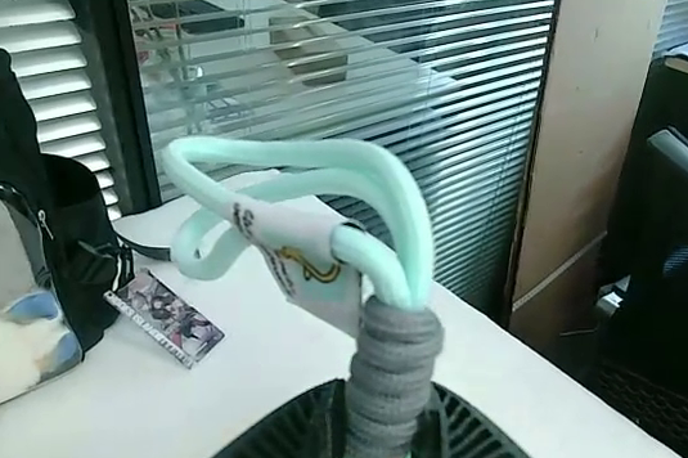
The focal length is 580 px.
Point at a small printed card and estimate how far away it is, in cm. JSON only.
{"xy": [157, 309], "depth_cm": 53.1}
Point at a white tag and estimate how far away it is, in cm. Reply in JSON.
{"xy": [291, 237], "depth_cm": 12.5}
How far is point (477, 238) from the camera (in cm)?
127.9
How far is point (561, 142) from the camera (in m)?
1.160
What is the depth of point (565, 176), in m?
1.266
